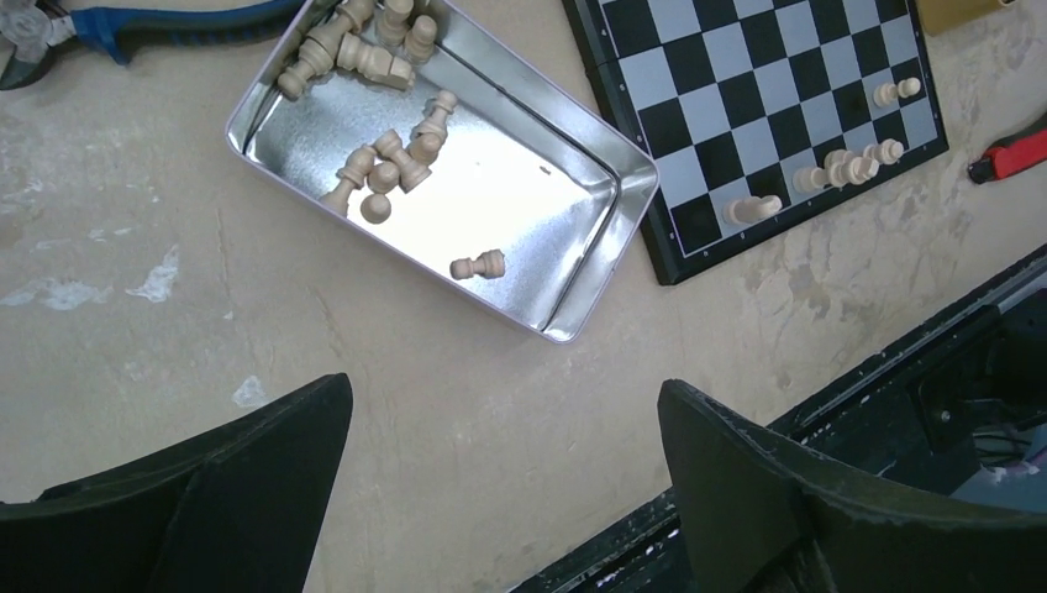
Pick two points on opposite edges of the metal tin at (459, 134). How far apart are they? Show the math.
Physical size ≈ 12.1 cm
Edges: (390, 247), (511, 51)
Size in pixels = √((511 − 390)² + (247 − 51)²) = 230 px
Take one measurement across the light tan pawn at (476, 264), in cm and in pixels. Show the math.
Physical size ≈ 3.0 cm
Edges: (451, 266), (504, 263)
Size in pixels = √((504 − 451)² + (266 − 263)²) = 53 px
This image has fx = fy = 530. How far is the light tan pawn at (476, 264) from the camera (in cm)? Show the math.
Depth = focal length × physical size ÷ size in pixels = 530 × 3.0 ÷ 53 = 30.0 cm
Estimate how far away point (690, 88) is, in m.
0.34
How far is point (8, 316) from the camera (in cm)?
24.0
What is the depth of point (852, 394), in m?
0.42
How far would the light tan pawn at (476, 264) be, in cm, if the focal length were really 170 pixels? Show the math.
Depth = focal length × physical size ÷ size in pixels = 170 × 3.0 ÷ 53 = 9.6 cm
